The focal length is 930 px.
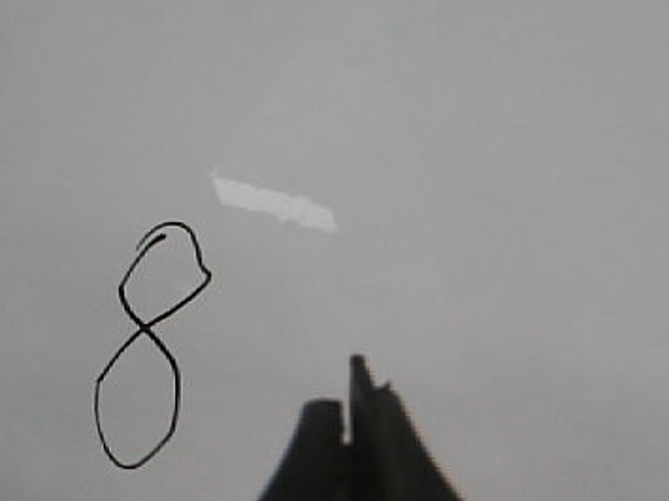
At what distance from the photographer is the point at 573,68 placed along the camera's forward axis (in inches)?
15.64

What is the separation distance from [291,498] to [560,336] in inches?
12.08

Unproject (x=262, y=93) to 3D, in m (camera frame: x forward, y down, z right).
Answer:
(0.465, -0.079, -0.036)

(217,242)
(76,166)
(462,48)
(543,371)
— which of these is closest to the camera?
(543,371)

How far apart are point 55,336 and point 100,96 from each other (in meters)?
0.132

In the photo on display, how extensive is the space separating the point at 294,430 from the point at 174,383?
72 mm

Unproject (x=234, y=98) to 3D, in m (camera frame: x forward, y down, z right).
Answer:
(0.472, -0.078, -0.051)

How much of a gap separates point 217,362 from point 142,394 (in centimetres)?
4.6

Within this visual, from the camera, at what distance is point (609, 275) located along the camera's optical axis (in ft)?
1.231

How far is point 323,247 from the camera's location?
1.434 feet

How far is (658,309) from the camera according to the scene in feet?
1.196

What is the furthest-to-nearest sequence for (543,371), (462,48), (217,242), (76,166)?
(76,166) > (217,242) > (462,48) > (543,371)

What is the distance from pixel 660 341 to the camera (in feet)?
1.188

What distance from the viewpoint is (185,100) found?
1.590ft

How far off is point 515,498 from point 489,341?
0.207ft

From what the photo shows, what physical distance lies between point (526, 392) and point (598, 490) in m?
0.046

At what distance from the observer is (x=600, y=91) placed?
0.390 m

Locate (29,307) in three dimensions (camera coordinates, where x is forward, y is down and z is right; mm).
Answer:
(509, 31, -166)

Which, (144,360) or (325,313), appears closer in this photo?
(325,313)

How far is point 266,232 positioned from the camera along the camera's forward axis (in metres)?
0.452

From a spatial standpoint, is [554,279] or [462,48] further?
[462,48]

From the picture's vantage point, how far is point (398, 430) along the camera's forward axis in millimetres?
104

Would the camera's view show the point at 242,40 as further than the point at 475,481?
Yes
